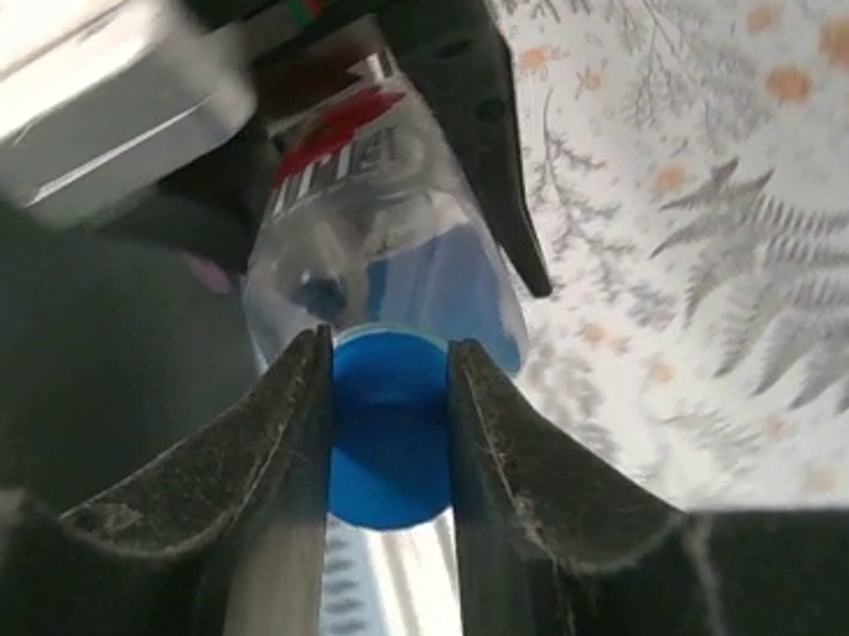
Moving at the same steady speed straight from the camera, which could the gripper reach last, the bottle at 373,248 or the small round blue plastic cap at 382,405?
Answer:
the bottle
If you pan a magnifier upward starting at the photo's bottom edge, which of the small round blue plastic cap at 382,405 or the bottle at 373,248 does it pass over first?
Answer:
the small round blue plastic cap
